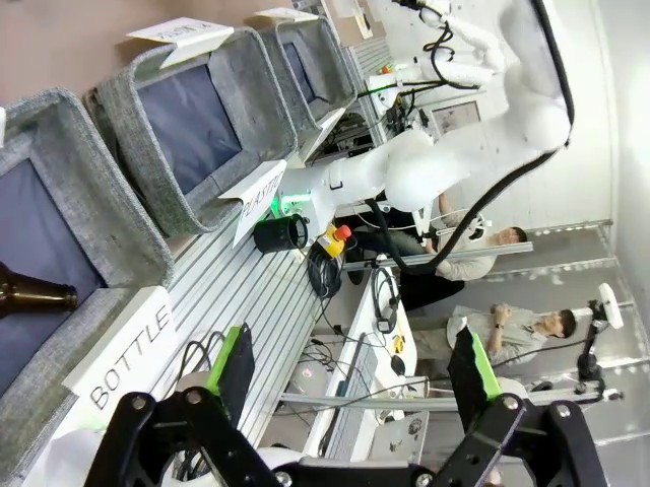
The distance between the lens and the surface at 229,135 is 57.0 centimeters.
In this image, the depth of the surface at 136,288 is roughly 33.7 centimeters.
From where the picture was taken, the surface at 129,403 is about 9.1 centimeters away.
